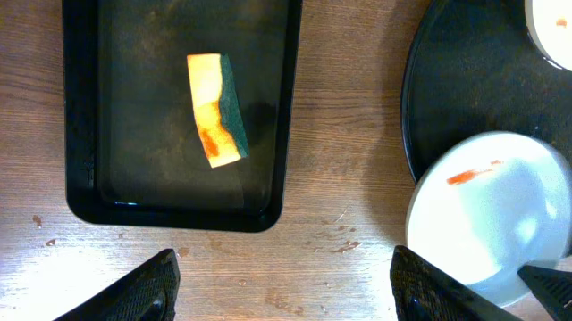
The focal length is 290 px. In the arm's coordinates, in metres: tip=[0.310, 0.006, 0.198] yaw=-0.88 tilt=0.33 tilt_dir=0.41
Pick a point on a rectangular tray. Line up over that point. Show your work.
Rectangular tray: at (144, 182)
Going straight down, the gripper lands at: (267, 166)
Error right in the image ≈ -0.123 m
Error up in the image ≈ -0.015 m
Image right, in the arm's axes = (cos(yaw), sin(yaw)) = (cos(-0.88), sin(-0.88)) = (0.637, -0.771)
Image up, in the arm's axes = (-sin(yaw), cos(yaw)) = (0.771, 0.637)
Move = error right × image right + error up × image up = -0.123 × (0.637, -0.771) + (-0.015) × (0.771, 0.637) = (-0.090, 0.085) m
New position = tip + move = (0.310, 0.006) + (-0.090, 0.085) = (0.220, 0.091) m
Distance to move = √((-0.090)² + 0.085²) = 0.124 m
Lined up before the move (within 0.02 m)? 0.124 ≥ 0.02, so no
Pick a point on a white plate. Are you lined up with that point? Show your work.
White plate: at (489, 212)
Going straight down, the gripper lands at: (267, 166)
Error right in the image ≈ 0.247 m
Error up in the image ≈ -0.054 m
Image right, in the arm's axes = (cos(yaw), sin(yaw)) = (cos(-0.88), sin(-0.88)) = (0.637, -0.771)
Image up, in the arm's axes = (-sin(yaw), cos(yaw)) = (0.771, 0.637)
Move = error right × image right + error up × image up = 0.247 × (0.637, -0.771) + (-0.054) × (0.771, 0.637) = (0.116, -0.225) m
New position = tip + move = (0.310, 0.006) + (0.116, -0.225) = (0.426, -0.219) m
Distance to move = √(0.116² + (-0.225)²) = 0.253 m
Lined up (within 0.02 m)? 0.253 ≥ 0.02, so no
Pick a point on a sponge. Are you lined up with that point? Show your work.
Sponge: at (215, 101)
Going straight down, the gripper lands at: (267, 166)
Error right in the image ≈ -0.044 m
Error up in the image ≈ 0.062 m
Image right, in the arm's axes = (cos(yaw), sin(yaw)) = (cos(-0.88), sin(-0.88)) = (0.637, -0.771)
Image up, in the arm's axes = (-sin(yaw), cos(yaw)) = (0.771, 0.637)
Move = error right × image right + error up × image up = -0.044 × (0.637, -0.771) + 0.062 × (0.771, 0.637) = (0.020, 0.073) m
New position = tip + move = (0.310, 0.006) + (0.020, 0.073) = (0.330, 0.079) m
Distance to move = √(0.020² + 0.073²) = 0.076 m
Lined up (within 0.02 m)? 0.076 ≥ 0.02, so no
